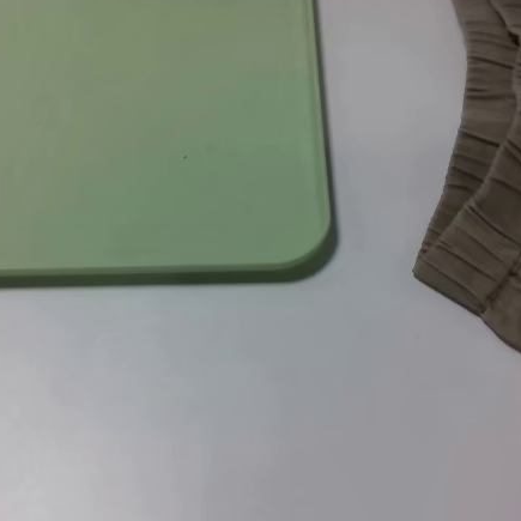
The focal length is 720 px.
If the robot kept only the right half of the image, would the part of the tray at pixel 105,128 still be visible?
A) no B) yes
A)

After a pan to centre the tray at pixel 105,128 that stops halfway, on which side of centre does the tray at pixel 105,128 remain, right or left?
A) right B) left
B)

